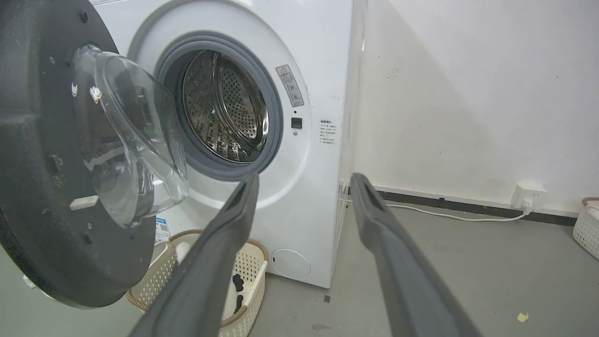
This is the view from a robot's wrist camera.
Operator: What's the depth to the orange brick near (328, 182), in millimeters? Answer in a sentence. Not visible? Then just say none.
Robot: none
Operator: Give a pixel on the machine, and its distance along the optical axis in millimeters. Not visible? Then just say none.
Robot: (317, 187), 494 mm
